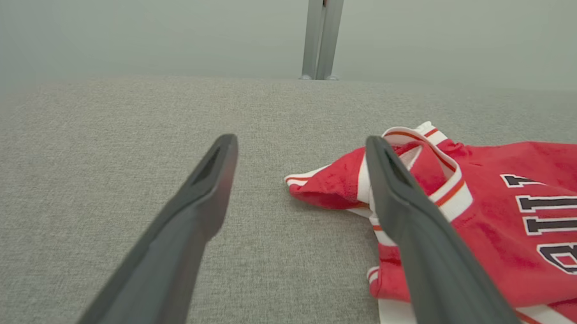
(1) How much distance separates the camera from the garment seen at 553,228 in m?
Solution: The picture puts the garment seen at 553,228 at a depth of 0.210 m.
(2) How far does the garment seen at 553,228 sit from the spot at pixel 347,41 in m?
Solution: The segment joining the spot at pixel 347,41 and the garment seen at 553,228 has a length of 0.604 m.
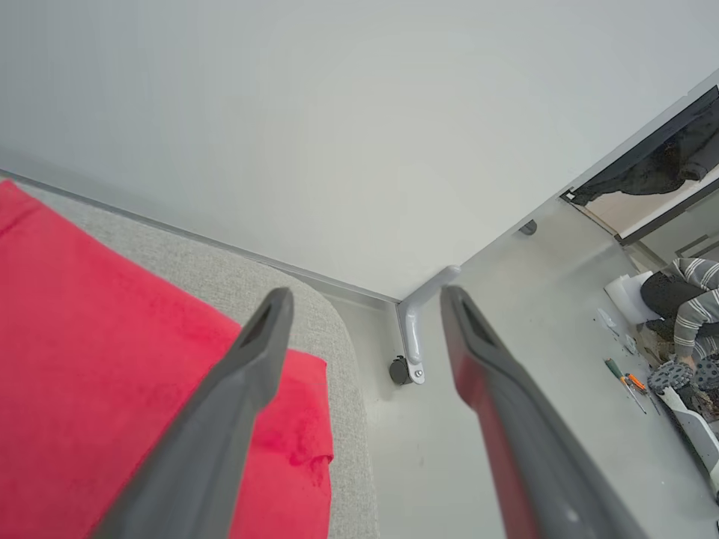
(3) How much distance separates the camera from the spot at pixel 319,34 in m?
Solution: The picture puts the spot at pixel 319,34 at a depth of 0.423 m.
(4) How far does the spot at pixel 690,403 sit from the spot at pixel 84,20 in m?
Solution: The segment joining the spot at pixel 84,20 and the spot at pixel 690,403 has a length of 2.678 m.
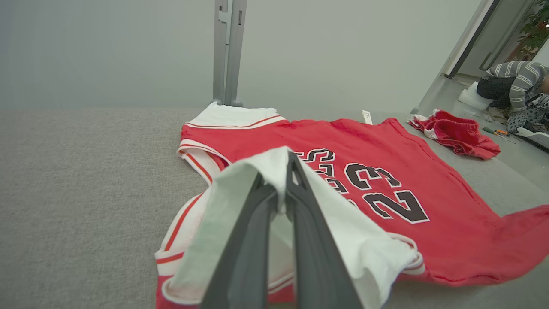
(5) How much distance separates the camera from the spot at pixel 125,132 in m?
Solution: The picture puts the spot at pixel 125,132 at a depth of 0.270 m.
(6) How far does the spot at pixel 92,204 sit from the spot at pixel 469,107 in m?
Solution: The segment joining the spot at pixel 469,107 and the spot at pixel 92,204 has a length of 3.413 m.
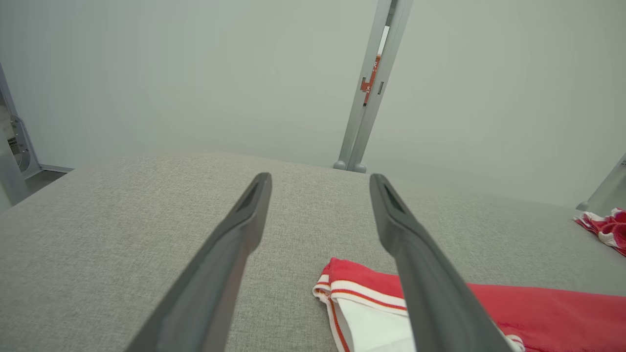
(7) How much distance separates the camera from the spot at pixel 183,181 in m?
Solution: The picture puts the spot at pixel 183,181 at a depth of 0.324 m.
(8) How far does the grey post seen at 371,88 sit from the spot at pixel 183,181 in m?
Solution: The segment joining the spot at pixel 183,181 and the grey post seen at 371,88 has a length of 0.538 m.
